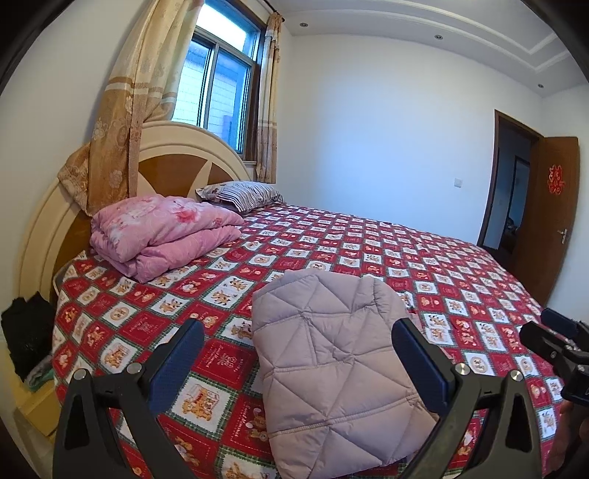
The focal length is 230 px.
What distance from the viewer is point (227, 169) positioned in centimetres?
155.9

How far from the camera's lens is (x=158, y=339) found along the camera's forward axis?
1.200ft

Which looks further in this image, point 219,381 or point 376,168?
point 376,168

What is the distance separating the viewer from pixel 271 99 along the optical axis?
1.747 meters

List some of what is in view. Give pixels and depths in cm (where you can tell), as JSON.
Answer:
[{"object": "pale lilac quilted jacket", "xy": [331, 365], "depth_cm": 27.1}, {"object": "striped pillow", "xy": [239, 193], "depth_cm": 128.9}, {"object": "folded pink quilt", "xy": [162, 232], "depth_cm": 61.0}, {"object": "round headboard", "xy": [173, 166], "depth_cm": 106.9}, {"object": "bed", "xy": [405, 258], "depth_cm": 92.7}, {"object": "open brown door", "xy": [552, 206]}]

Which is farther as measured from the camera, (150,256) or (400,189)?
(400,189)

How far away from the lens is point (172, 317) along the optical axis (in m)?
0.433

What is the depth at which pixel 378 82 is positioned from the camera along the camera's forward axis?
182.1 cm

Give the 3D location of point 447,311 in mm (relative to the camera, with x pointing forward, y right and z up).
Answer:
(560, 450, -169)

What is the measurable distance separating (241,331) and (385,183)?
2.241 m

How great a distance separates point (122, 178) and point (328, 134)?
6.638ft

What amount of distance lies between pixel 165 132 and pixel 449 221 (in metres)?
2.697

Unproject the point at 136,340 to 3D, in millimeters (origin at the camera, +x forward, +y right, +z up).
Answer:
(346, -317, -170)

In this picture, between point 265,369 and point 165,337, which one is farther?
point 165,337

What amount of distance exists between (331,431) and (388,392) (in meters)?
0.082

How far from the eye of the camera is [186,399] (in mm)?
267

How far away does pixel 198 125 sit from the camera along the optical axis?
1344 millimetres

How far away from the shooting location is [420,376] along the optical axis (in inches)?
2.92
